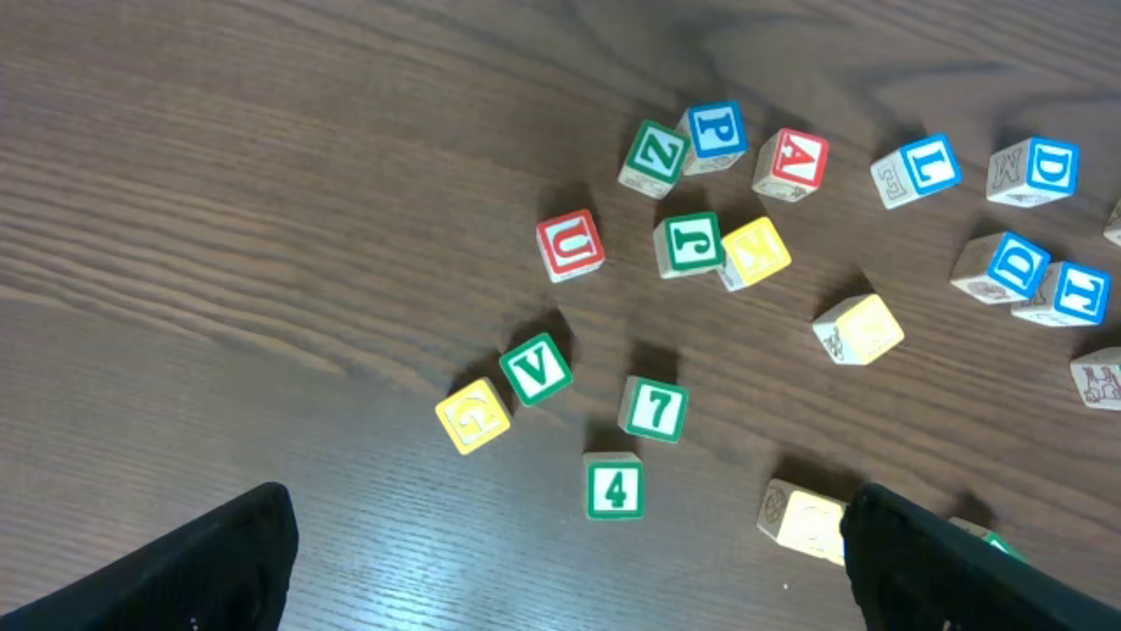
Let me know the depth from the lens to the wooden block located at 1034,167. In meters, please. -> Looks like 0.326 meters.
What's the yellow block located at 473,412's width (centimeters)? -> I'd estimate 3.2 centimeters.
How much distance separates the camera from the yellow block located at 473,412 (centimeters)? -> It's roughly 30.0 centimeters from the lens.
